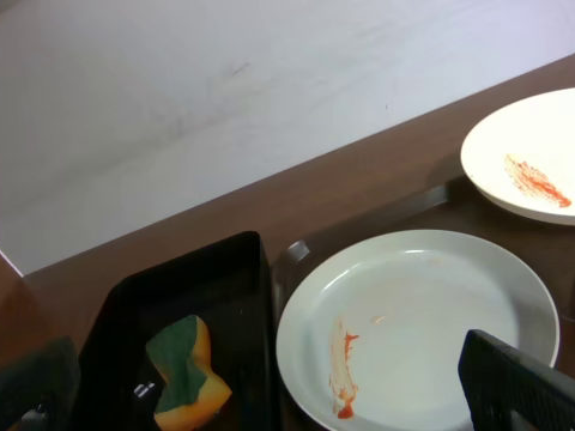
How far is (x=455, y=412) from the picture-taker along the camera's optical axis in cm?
22.9

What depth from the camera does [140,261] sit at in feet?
1.840

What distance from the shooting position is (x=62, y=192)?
0.632 m

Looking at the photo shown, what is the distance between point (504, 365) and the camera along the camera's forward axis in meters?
0.079

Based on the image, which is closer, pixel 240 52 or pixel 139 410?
pixel 139 410

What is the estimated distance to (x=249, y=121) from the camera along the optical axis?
0.595 meters

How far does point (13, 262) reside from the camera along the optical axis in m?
0.691

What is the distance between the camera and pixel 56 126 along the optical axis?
58.4cm

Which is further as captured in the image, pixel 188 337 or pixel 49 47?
pixel 49 47

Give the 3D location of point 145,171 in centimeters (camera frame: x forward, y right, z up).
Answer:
(62.3, -23.1, 7.1)

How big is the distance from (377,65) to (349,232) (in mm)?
287

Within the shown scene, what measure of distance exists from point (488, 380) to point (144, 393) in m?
0.327

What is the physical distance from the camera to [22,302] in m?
0.608

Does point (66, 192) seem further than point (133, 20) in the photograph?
Yes

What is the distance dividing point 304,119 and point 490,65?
0.915 feet

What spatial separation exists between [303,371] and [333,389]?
0.027m

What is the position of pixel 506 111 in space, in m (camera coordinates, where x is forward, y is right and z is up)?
(0.411, 0.227, 0.108)
